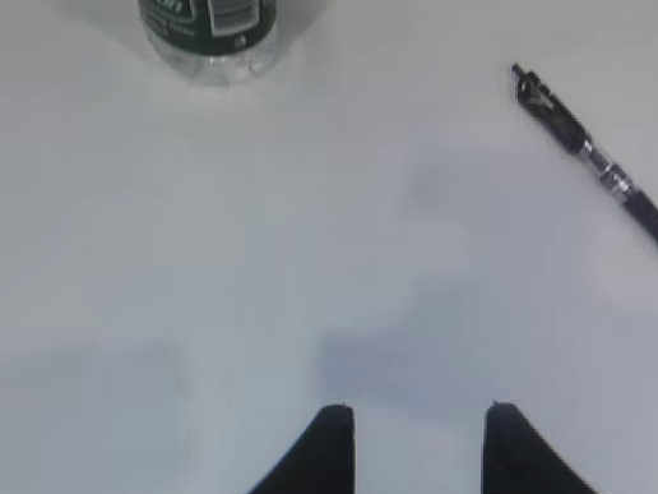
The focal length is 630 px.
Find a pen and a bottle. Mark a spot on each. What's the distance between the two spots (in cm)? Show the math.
Pen: at (533, 95), depth ≈ 32.8 cm
Bottle: at (217, 41), depth ≈ 26.8 cm
Offset in the image plane ≈ 14.6 cm
Depth offset = 32.8 − 26.8 = 6.0 cm
Distance = √(offset in the image plane² + depth offset²) = √(14.6² + 6.0²) = 15.8 cm
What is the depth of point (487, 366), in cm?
28.6
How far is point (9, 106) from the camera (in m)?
0.28
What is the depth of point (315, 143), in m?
0.30
